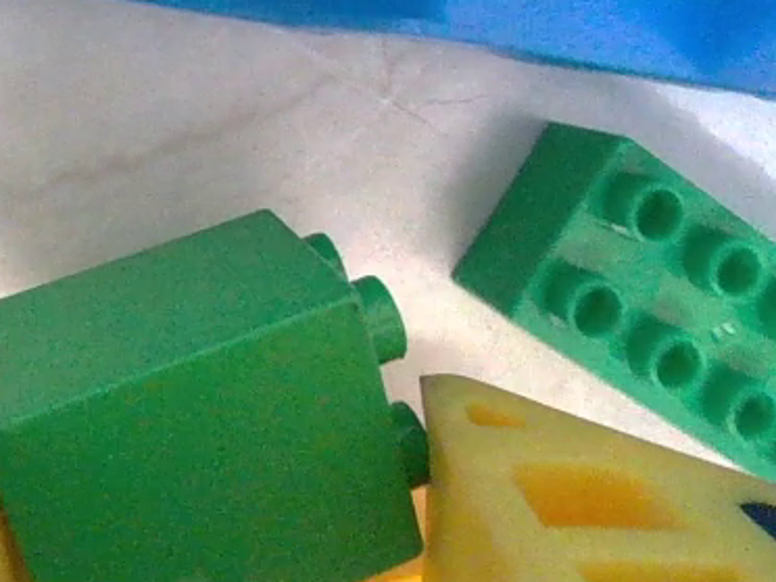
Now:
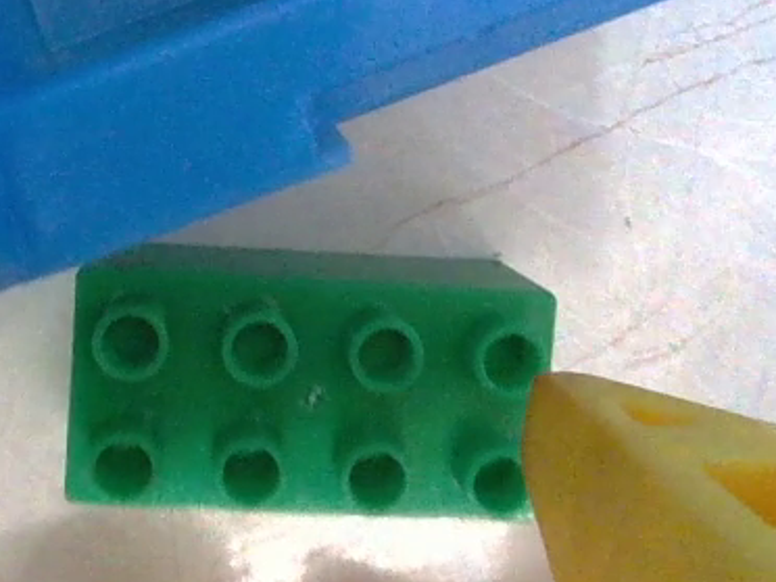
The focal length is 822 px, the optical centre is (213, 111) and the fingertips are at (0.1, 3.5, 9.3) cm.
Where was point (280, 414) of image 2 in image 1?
[693, 329]
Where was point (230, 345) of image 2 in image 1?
[721, 257]
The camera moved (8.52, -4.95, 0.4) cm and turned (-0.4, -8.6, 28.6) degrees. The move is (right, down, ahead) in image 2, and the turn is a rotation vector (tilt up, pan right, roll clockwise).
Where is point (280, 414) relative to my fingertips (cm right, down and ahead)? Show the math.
Match in image 1: (693, 329)
Lens distortion: small
With the camera's turn undone = (693, 329) rotated by (0.4, 8.6, -28.6) degrees = (923, 30)
Shift in x = 923 − 280 = 643 px
Pixels from centre = 923 − 213 = 710 px
Depth = (focal length × move right − pixels from centre × move ahead) ÷ shift = (822 × 8.52 − 710 × 0.4) ÷ 643 = (7003.44 − 284) ÷ 643 = 6719.44 ÷ 643 = 10.5 cm
Right of the camera = (x − centre x) × depth ÷ focal length = (280 − 213) × 10.5 ÷ 822 = 0.9 cm
Down from the camera = (y − centre y) × depth ÷ focal length = (414 − 111) × 10.5 ÷ 822 = 3.9 cm
From the fingertips = (right, down, depth) − fingertips = (0.9, 3.9, 10.5) − (0.1, 3.5, 9.3) = (0.8, 0.4, 1.2) cm
Between the fingers? maybe
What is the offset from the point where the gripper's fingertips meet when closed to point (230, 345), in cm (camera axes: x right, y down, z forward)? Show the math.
Match in image 1: (721, 257)
Lens distortion: small
With the camera's turn undone = (721, 257) rotated by (0.4, 8.6, -28.6) degrees = (914, -56)
Shift in x = 914 − 230 = 684 px
Pixels from centre = 914 − 213 = 701 px
Depth = (focal length × move right − pixels from centre × move ahead) ÷ shift = (822 × 8.52 − 701 × 0.4) ÷ 684 = (7003.44 − 280.4) ÷ 684 = 6723.04 ÷ 684 = 9.8 cm
Right of the camera = (x − centre x) × depth ÷ focal length = (230 − 213) × 9.8 ÷ 822 = 0.2 cm
Down from the camera = (y − centre y) × depth ÷ focal length = (345 − 111) × 9.8 ÷ 822 = 2.8 cm
From the fingertips = (right, down, depth) − fingertips = (0.2, 2.8, 9.8) − (0.1, 3.5, 9.3) = (0.1, -0.7, 0.5) cm
Between the fingers? maybe
